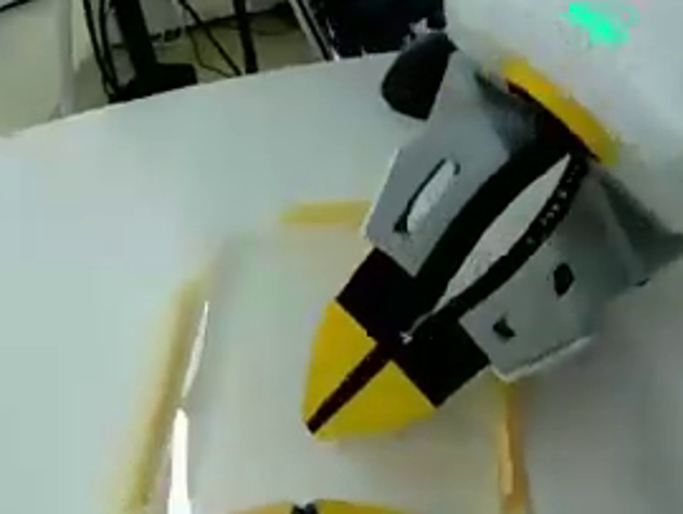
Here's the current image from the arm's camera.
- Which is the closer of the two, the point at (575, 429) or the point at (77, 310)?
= point at (575, 429)
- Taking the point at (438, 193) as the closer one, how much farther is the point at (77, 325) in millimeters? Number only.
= 96
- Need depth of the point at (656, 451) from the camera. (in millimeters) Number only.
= 176
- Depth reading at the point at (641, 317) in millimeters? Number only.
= 219
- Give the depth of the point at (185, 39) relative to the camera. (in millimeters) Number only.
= 2108
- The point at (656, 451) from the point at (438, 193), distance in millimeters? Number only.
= 139
